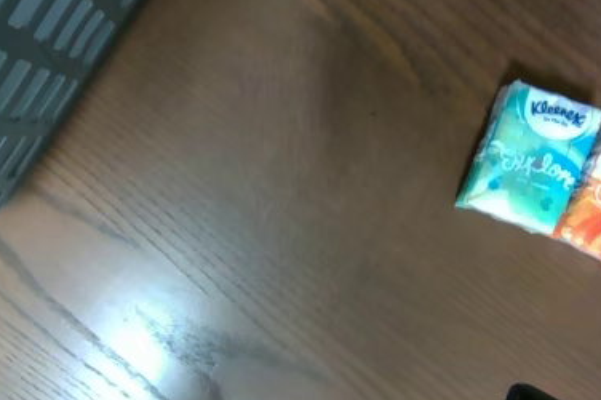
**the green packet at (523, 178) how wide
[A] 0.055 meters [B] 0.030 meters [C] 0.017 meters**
A

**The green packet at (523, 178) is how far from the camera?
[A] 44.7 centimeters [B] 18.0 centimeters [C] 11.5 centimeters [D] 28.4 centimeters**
D

